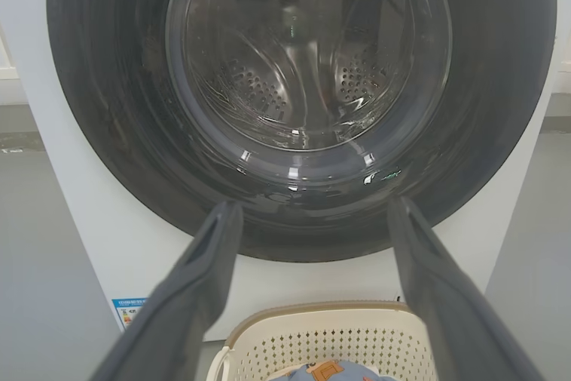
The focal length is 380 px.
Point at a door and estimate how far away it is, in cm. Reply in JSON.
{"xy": [492, 30], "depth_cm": 36.0}
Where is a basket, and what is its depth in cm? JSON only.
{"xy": [326, 339], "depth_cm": 52.1}
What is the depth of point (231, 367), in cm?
44.4
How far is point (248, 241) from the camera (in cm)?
44.8
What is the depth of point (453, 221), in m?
0.513
